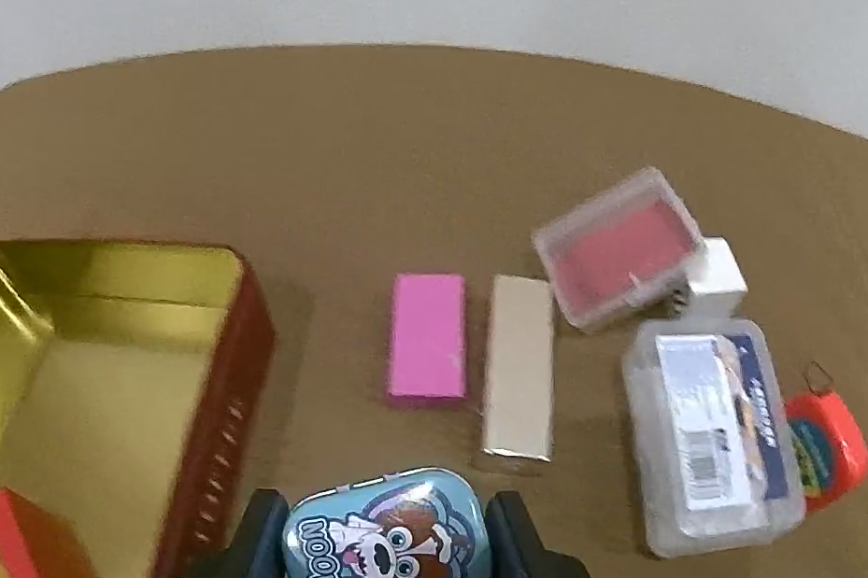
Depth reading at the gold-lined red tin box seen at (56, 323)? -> 0.268 m
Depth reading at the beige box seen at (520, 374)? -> 0.228 m
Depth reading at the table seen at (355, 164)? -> 0.315 m
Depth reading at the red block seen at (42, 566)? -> 0.188 m
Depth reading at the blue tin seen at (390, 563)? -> 0.101 m
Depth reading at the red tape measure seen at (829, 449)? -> 0.159 m
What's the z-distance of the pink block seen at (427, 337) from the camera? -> 0.244 m
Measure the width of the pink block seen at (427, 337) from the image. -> 0.032 m
